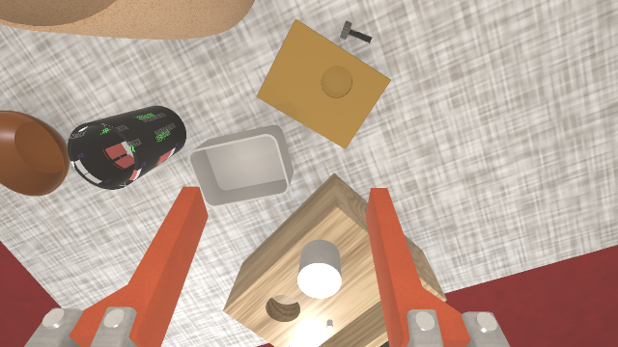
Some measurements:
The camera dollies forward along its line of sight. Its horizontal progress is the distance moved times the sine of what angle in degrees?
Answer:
21 deg.
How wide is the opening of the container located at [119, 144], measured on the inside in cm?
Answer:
5.0cm.
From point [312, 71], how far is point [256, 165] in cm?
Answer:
11.5cm.
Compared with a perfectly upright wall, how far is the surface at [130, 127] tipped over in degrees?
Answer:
0 deg.
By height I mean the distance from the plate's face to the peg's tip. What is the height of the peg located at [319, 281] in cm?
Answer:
3.2cm.
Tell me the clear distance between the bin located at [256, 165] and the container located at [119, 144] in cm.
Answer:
1.9cm.
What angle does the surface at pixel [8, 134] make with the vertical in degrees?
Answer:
40 deg.
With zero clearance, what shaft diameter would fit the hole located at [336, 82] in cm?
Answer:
2.9cm.
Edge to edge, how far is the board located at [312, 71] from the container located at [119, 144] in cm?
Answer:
8.6cm.
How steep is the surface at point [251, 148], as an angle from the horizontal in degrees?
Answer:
0 deg.
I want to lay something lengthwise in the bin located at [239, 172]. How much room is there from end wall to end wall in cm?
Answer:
8.4cm.
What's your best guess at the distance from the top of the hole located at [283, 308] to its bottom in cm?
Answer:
2.3cm.
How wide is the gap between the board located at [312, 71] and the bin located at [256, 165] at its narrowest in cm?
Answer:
1.8cm.
